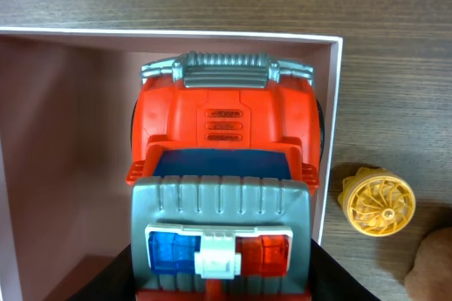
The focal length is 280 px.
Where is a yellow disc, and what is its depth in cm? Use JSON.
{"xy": [375, 199], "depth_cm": 21.4}
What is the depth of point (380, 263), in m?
0.250
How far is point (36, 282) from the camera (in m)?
0.206
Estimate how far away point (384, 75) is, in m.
0.219
